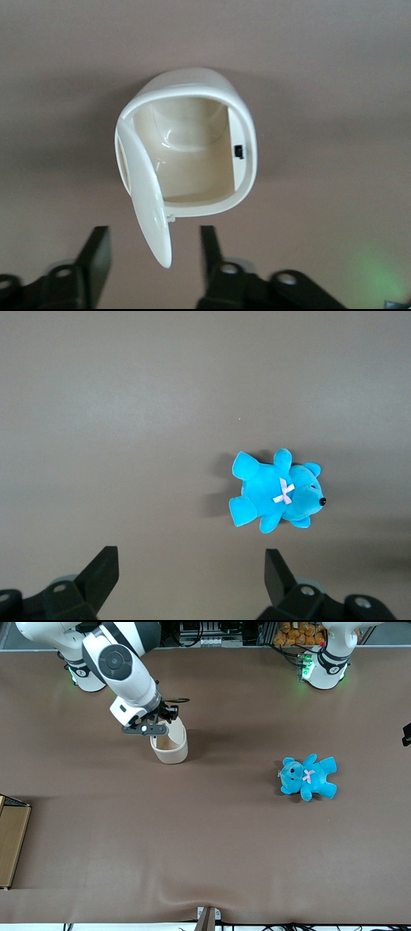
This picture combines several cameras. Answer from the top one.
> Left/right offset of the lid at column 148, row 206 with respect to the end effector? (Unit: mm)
15 mm to the left.
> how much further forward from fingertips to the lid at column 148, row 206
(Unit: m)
About 0.119 m.
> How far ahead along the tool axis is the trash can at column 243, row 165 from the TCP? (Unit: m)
About 0.143 m.
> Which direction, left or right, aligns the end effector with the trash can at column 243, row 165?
Right.
